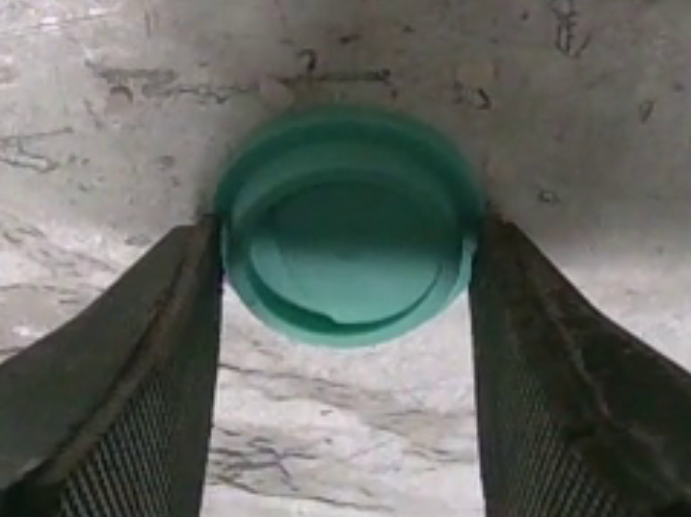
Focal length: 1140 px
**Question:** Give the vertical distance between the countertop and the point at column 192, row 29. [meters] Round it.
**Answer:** 0.00 meters

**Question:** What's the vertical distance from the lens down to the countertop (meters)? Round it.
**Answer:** 0.12 meters

